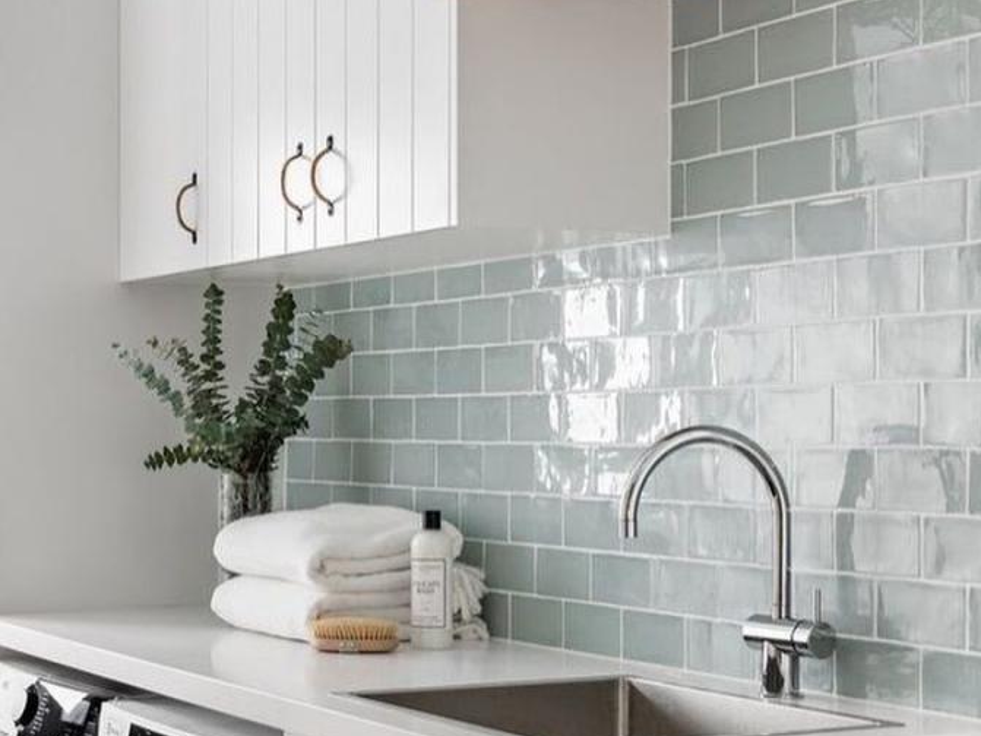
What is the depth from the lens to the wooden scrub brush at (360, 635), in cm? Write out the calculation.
Edge pixels: (310, 634), (400, 637)
Actual size across the view ≈ 13.2 cm
Size in pixels = √((400 - 310)² + (637 - 634)²) = 90 px
Focal length ≈ 1940 px
Distance from the camera = focal length · actual size / size in pixels = 1940 · 13.2 / 90 = 284.5 cm
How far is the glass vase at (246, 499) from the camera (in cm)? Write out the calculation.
Edge pixels: (223, 471), (223, 527)
Actual size across the view ≈ 10.0 cm
Size in pixels = 527 - 471 = 56 px
Distance from the camera = focal length · actual size / size in pixels = 1940 · 10.0 / 56 = 346.4 cm
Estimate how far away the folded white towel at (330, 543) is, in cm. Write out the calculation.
Edge pixels: (214, 560), (420, 530)
Actual size across the view ≈ 32.6 cm
Size in pixels = √((420 - 214)² + (560 - 530)²) = 208 px
Distance from the camera = focal length · actual size / size in pixels = 1940 · 32.6 / 208 = 304.1 cm
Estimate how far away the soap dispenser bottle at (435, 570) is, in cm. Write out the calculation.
Edge pixels: (431, 509), (431, 647)
Actual size across the view ≈ 20.6 cm
Size in pixels = 647 - 509 = 138 px
Distance from the camera = focal length · actual size / size in pixels = 1940 · 20.6 / 138 = 289.6 cm
